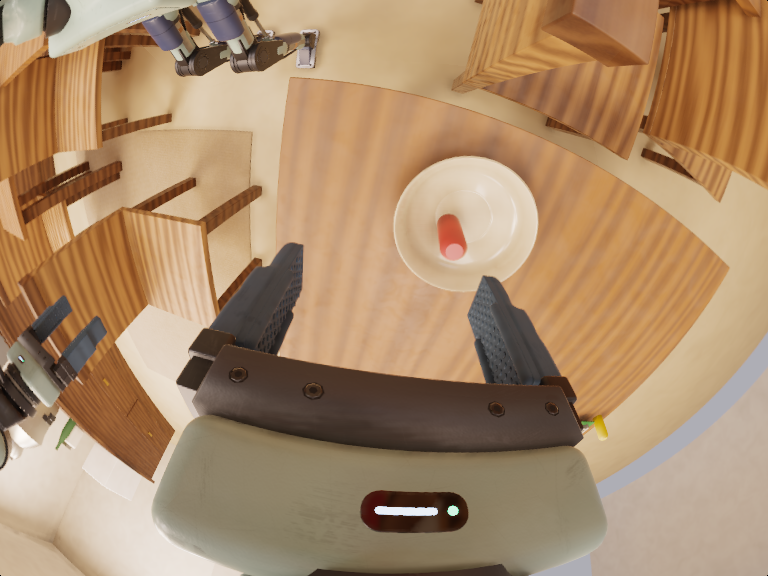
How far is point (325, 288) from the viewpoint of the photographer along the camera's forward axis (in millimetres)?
469

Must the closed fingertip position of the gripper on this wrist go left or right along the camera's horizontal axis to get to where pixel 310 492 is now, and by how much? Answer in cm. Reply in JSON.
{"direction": "left", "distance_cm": 1.6}

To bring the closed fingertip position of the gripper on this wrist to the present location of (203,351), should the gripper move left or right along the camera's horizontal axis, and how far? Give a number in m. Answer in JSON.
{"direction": "left", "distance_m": 0.055}

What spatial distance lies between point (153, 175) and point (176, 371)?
6.365 feet

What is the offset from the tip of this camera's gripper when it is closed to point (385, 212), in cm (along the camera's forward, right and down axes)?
(22.9, -0.2, -9.9)

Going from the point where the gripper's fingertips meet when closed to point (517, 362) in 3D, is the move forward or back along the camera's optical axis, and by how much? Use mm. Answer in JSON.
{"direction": "back", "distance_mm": 58}

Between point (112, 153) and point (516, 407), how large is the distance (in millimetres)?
2051

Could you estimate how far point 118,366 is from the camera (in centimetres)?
228.0

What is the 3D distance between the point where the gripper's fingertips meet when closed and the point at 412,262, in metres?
0.223

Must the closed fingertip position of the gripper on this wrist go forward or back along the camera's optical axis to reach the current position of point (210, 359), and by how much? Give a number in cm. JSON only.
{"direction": "back", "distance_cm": 8.3}

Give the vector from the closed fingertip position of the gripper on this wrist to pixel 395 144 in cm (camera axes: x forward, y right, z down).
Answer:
(17.4, 1.0, -17.4)

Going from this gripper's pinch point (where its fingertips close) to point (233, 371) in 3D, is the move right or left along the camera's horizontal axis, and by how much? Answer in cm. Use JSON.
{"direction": "left", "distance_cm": 3.8}

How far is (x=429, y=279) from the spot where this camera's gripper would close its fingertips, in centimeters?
23.3

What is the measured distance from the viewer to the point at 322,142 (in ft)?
1.094

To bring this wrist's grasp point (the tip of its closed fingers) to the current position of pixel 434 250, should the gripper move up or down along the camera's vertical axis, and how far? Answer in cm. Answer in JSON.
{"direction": "up", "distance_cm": 4.8}

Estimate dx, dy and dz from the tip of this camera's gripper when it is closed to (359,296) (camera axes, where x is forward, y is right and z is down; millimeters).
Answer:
(317, -44, 17)

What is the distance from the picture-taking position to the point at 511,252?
36.2cm

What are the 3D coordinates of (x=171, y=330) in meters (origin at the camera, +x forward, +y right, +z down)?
(1.822, -1.665, 0.333)

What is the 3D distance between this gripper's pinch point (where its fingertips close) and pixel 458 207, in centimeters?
24.7

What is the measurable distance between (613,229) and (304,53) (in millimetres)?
1066
